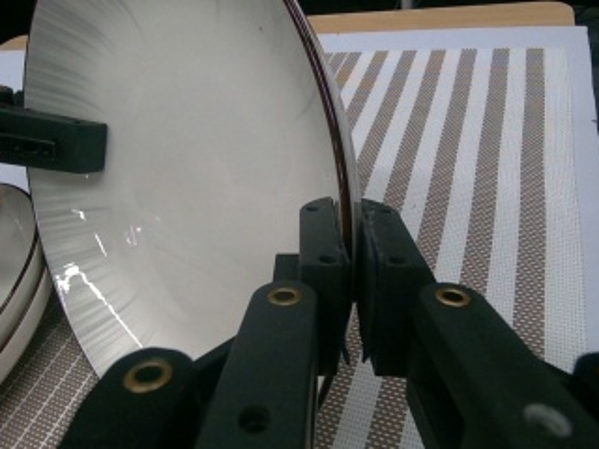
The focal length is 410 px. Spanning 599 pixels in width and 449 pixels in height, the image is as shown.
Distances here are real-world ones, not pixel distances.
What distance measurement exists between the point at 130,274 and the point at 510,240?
175 mm

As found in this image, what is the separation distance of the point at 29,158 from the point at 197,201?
0.246 ft

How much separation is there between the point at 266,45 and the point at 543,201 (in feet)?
0.510

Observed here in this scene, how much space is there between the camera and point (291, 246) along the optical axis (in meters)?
0.140

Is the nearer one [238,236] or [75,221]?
[238,236]

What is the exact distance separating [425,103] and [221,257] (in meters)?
0.180

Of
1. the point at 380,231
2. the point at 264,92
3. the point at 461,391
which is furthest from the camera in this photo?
the point at 264,92

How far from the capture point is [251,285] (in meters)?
0.157

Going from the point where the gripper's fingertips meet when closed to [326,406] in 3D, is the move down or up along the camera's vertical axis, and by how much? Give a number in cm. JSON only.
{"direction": "down", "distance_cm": 6.3}

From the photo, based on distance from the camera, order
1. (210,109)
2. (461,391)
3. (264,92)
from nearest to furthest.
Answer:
1. (461,391)
2. (264,92)
3. (210,109)

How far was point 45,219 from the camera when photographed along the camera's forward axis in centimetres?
19.0

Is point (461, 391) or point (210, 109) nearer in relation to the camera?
point (461, 391)

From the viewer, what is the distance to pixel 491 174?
0.214m

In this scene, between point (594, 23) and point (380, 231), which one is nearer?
point (380, 231)

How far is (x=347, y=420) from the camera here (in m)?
0.150

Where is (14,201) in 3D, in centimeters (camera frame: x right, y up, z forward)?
(-16.1, 1.3, 23.3)

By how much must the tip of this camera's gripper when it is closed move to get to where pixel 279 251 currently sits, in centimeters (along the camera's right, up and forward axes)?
(-1.9, -0.3, 3.3)

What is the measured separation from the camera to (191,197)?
172 mm

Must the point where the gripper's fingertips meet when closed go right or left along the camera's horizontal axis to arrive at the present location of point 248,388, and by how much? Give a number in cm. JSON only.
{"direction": "left", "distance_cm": 1.9}

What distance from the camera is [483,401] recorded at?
0.155ft

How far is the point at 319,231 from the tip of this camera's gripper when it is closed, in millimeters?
24

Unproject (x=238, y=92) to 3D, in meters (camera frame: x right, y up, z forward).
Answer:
(-0.021, 0.046, 0.142)

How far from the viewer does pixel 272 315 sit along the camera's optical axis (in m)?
0.065

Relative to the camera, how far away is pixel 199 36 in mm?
145

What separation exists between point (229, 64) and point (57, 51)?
0.289ft

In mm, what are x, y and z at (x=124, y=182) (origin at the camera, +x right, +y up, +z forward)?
(-80, 19, 189)

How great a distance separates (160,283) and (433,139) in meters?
0.173
